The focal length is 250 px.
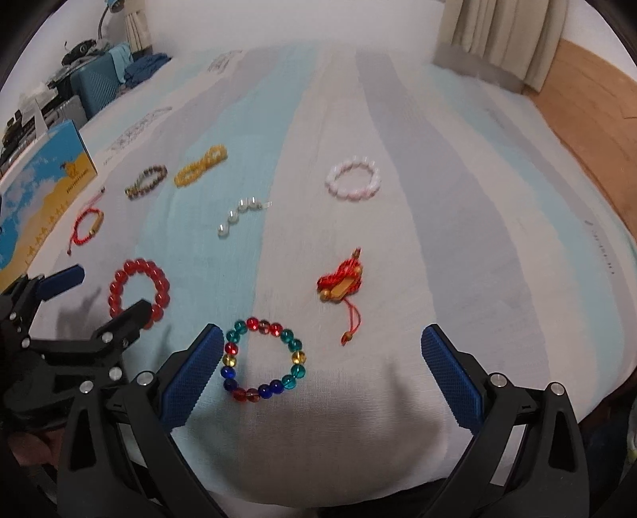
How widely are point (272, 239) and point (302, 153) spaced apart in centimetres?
14.9

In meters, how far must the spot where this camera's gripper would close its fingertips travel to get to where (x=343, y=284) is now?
0.065

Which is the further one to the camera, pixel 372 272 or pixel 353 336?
pixel 372 272

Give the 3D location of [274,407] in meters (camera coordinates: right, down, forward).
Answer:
(-0.035, 0.102, 0.145)

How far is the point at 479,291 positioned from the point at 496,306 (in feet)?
0.081

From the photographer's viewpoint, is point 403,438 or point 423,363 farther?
point 423,363

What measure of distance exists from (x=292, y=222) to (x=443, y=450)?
24.0 cm

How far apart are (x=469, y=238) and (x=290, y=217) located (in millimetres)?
199

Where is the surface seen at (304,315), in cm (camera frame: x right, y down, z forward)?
(-1.6, 4.3, 18.5)

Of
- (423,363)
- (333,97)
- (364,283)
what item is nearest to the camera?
(423,363)

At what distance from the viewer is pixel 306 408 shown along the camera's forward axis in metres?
0.146

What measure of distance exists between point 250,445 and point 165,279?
0.157m

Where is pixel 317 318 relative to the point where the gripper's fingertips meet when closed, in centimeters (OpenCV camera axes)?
(-0.7, 0.8, 5.5)

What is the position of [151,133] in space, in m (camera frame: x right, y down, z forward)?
(-0.347, -0.252, 0.352)

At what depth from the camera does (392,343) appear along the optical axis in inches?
6.96

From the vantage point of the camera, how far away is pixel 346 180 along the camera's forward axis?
27.4cm

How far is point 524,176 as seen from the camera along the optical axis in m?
0.368

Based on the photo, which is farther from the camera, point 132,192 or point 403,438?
point 132,192

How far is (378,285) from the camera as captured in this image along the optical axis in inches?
8.01

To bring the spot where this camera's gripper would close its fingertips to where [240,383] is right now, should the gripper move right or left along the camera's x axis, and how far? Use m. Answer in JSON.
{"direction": "left", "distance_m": 0.061}

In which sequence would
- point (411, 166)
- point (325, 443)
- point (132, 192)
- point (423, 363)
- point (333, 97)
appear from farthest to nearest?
point (333, 97), point (411, 166), point (132, 192), point (423, 363), point (325, 443)

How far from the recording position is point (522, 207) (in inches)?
11.77

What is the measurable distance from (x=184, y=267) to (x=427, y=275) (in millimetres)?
223

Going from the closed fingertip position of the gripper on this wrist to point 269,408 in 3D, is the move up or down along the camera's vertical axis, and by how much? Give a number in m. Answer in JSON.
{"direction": "down", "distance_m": 0.066}

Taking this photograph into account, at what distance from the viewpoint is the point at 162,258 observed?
0.200 metres

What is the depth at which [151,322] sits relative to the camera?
16.6 centimetres

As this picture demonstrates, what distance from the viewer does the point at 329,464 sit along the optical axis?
0.405 ft
